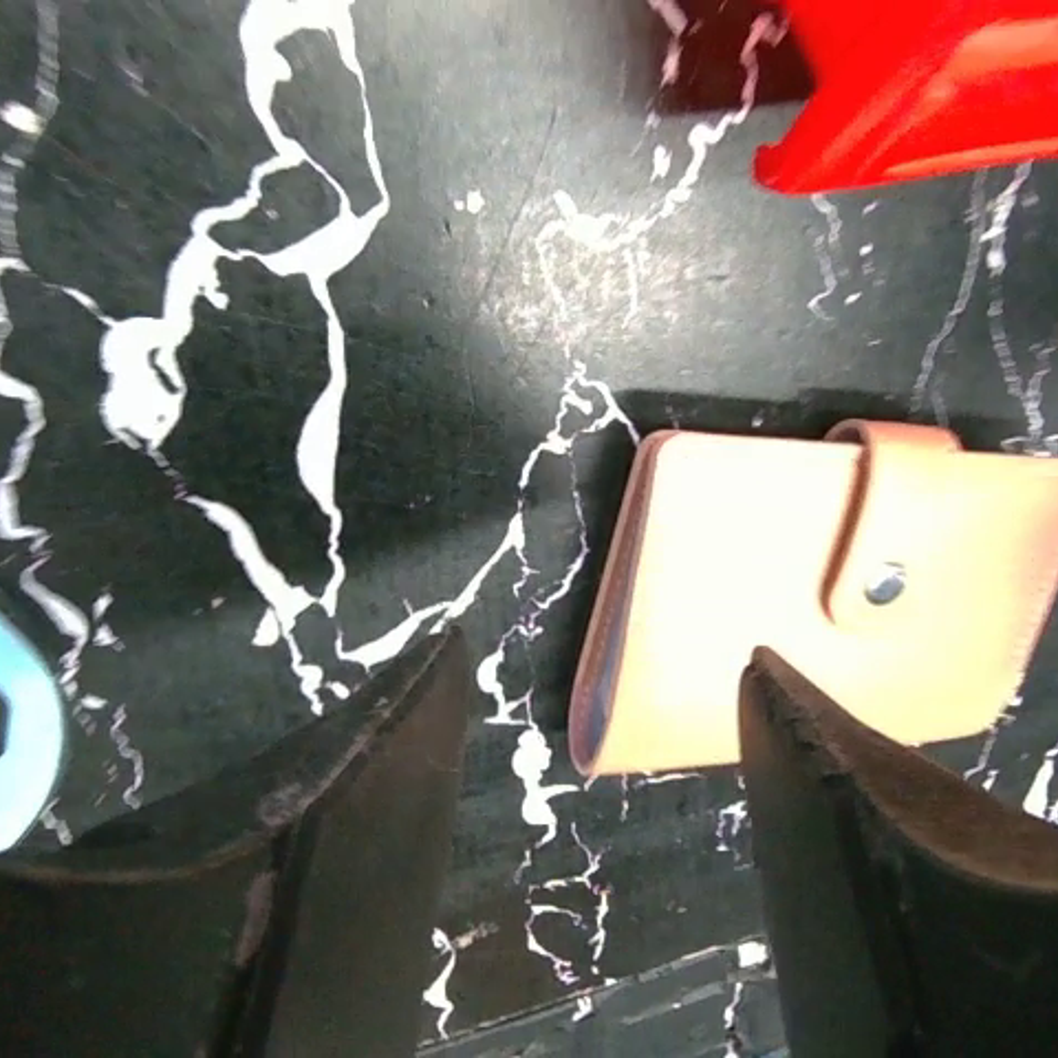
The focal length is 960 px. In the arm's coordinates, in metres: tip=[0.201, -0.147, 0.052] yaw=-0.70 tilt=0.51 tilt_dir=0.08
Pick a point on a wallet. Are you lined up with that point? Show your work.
Wallet: at (858, 549)
Spot straight below the gripper: (521, 533)
Offset right in the picture ≈ 0.062 m
Offset up in the picture ≈ -0.005 m
Picture right, in the arm's axes = (cos(yaw), sin(yaw)) = (cos(-0.70), sin(-0.70)) = (0.765, -0.644)
Picture up, in the arm's axes = (-sin(yaw), cos(yaw)) = (0.644, 0.765)
Move = offset right × picture right + offset up × picture up = 0.062 × (0.765, -0.644) + (-0.005) × (0.644, 0.765) = (0.044, -0.044) m
Target = tip + move = (0.201, -0.147) + (0.044, -0.044) = (0.245, -0.191) m
Length of the move = √(0.044² + (-0.044)²) = 0.062 m
Lined up (within 0.02 m)? 0.062 ≥ 0.02, so no
